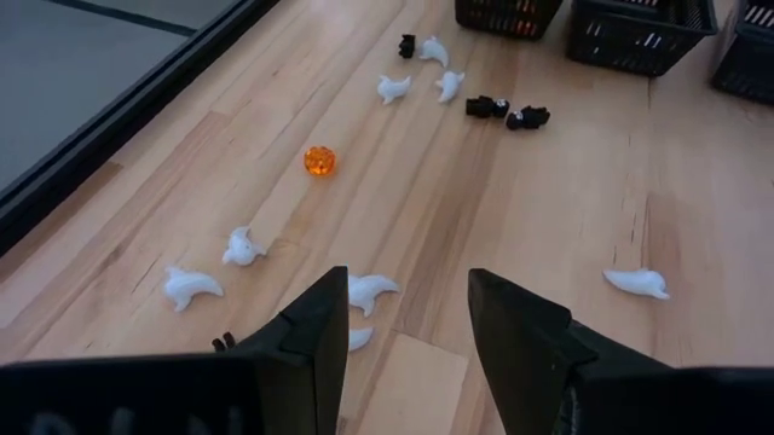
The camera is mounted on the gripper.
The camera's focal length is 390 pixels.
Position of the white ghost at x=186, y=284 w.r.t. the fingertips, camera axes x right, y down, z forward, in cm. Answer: -13.0, 1.8, 12.0
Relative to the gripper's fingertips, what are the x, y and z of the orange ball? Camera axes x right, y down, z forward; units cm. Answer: -6.2, -6.5, 17.6
